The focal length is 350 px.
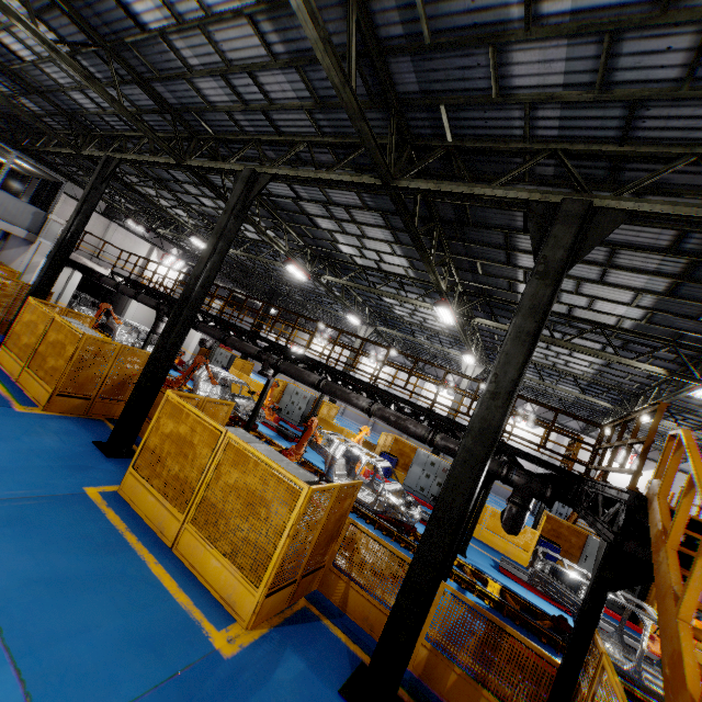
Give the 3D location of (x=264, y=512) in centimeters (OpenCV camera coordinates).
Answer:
(-138, 258, 561)

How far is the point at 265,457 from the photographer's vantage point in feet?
19.2

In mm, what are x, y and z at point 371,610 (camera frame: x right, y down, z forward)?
(369, 4723, 6391)

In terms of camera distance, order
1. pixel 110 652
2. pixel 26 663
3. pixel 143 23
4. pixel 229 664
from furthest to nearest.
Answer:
1. pixel 143 23
2. pixel 229 664
3. pixel 110 652
4. pixel 26 663

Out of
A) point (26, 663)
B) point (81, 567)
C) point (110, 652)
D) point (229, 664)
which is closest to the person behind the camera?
point (26, 663)

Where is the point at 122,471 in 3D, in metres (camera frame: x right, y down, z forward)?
(-5.20, 2.73, 7.98)

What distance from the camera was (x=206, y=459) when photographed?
21.0 feet

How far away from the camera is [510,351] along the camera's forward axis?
5.28m

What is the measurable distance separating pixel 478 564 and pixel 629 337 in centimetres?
934

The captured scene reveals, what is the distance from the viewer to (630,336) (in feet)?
37.2

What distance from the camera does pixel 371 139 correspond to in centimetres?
637

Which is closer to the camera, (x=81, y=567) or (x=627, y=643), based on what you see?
(x=81, y=567)

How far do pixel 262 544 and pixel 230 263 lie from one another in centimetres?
2966

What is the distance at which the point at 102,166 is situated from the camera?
13.2 meters

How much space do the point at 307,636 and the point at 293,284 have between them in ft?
81.4

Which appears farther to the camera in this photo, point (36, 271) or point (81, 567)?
point (36, 271)

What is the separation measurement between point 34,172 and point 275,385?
16.8m

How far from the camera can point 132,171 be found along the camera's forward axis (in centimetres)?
1805

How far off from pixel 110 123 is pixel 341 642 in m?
18.0

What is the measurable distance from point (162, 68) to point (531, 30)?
8732mm

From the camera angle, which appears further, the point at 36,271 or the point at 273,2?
the point at 36,271

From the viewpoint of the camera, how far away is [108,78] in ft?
34.1

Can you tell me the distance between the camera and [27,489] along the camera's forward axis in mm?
6051
